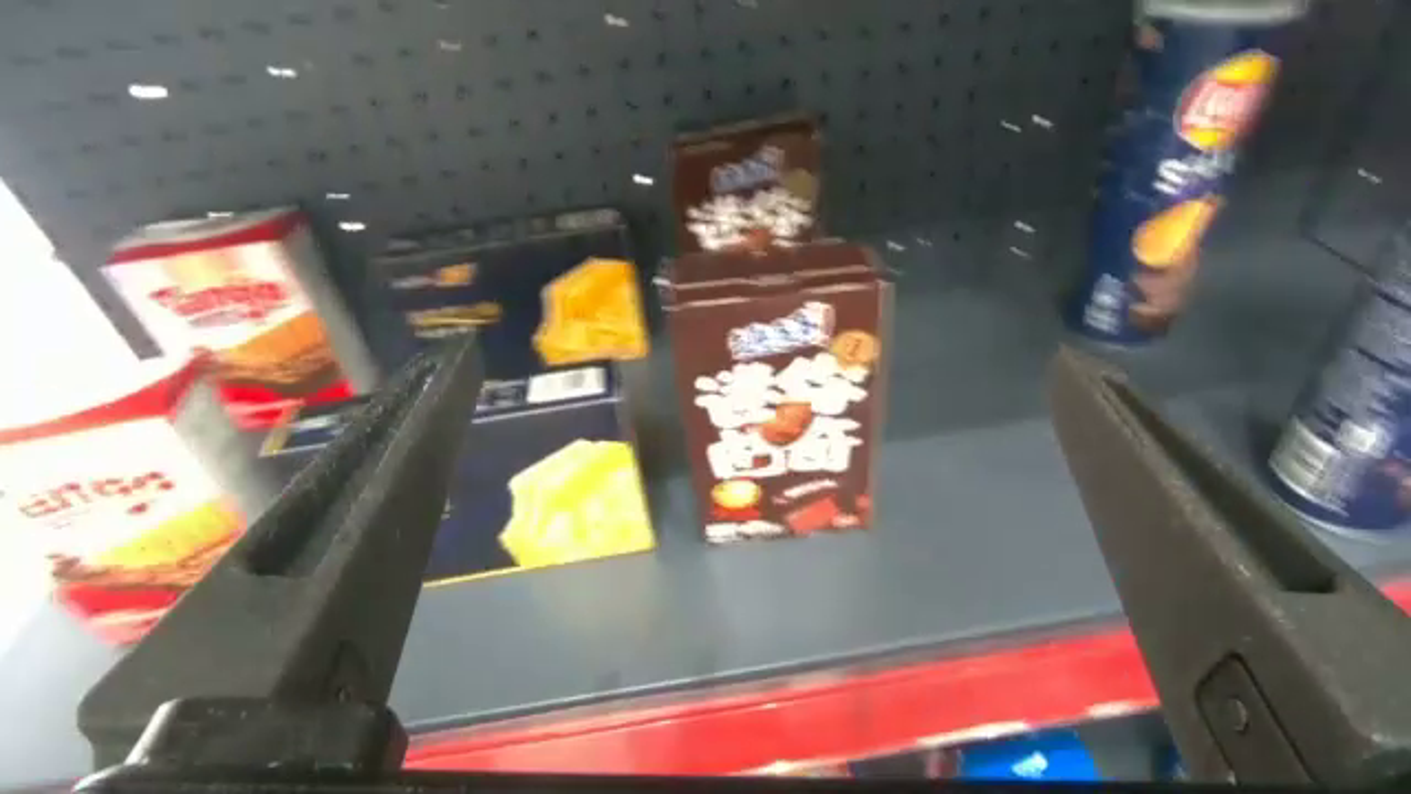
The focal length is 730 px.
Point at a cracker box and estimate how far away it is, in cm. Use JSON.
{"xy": [223, 285], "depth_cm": 43.8}
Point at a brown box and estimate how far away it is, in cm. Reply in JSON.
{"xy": [777, 312], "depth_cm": 29.9}
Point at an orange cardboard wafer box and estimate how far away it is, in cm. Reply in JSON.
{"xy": [135, 486], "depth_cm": 32.1}
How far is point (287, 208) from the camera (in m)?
0.463
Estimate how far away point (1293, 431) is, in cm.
36.9
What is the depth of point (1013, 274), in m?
0.565
